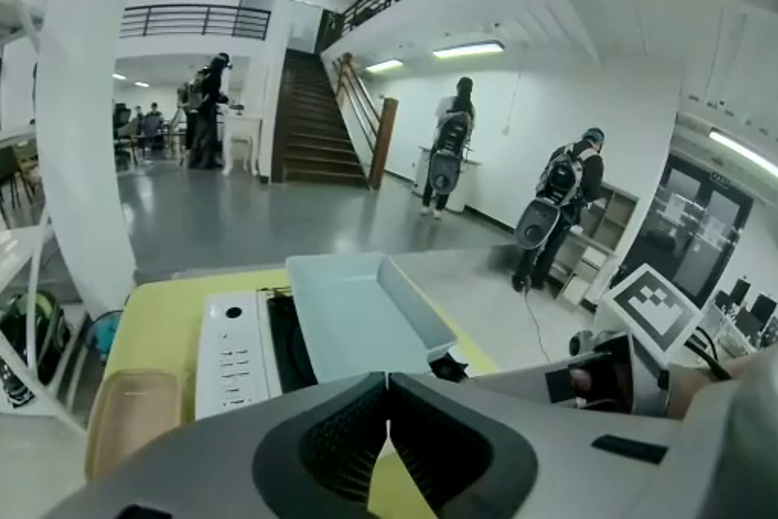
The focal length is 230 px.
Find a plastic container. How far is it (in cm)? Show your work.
Position in the image: (364, 320)
Opposite edges: (301, 320), (431, 308)
Size in the image = sqrt((431 - 301)^2 + (320 - 308)^2) = 131 px
Physical size: about 16.8 cm
Distance = focal length * physical size / size in the image = 230 * 16.8 / 131 = 29.5 cm
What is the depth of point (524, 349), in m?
1.311
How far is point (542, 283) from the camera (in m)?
1.959
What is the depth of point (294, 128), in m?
2.915
